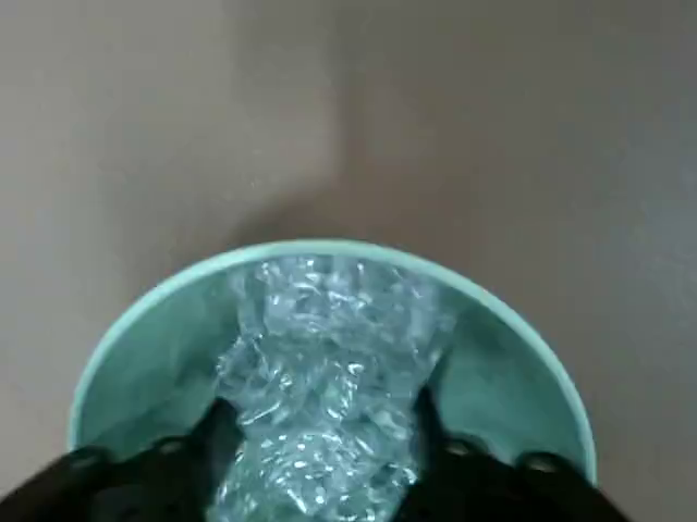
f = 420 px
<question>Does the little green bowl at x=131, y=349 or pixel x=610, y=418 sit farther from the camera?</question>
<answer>pixel x=610, y=418</answer>
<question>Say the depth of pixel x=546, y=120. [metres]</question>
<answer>It's 0.137 m away.</answer>
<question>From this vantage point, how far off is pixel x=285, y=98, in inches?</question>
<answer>Close to 5.3 in.</answer>
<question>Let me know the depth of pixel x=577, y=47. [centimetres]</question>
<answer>Somewhere near 13.1 cm.</answer>
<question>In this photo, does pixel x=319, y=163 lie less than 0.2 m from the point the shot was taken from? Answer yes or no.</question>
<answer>Yes.</answer>
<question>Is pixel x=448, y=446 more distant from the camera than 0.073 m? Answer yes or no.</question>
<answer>Yes.</answer>
